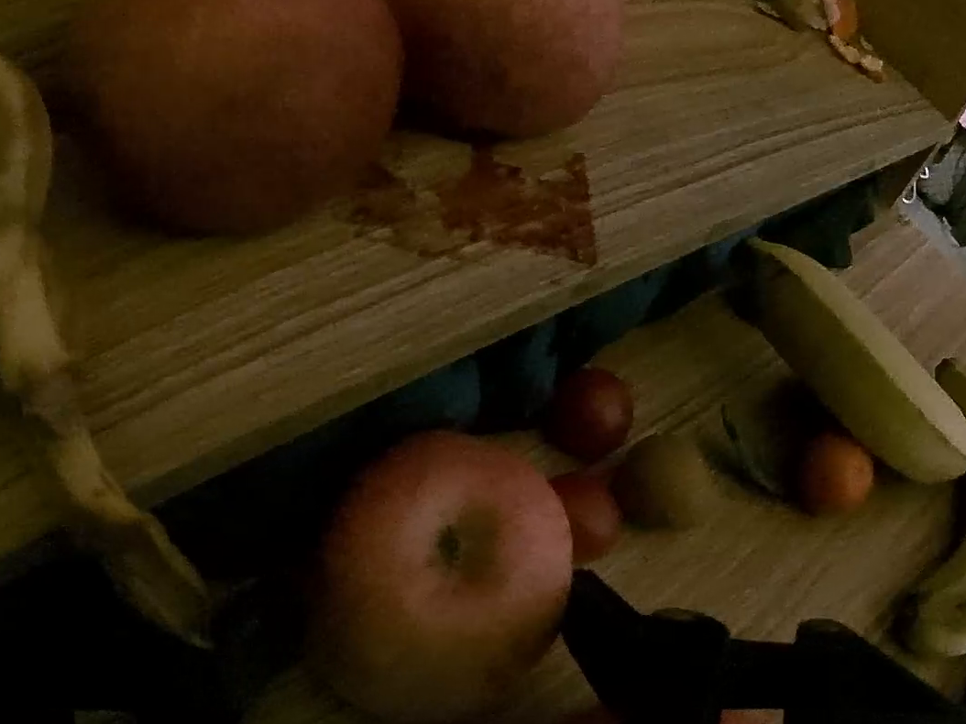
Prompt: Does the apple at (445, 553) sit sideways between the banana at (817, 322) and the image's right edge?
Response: No

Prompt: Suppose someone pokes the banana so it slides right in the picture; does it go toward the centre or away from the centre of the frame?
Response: Away from the centre

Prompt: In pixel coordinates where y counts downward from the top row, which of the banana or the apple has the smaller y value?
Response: The banana

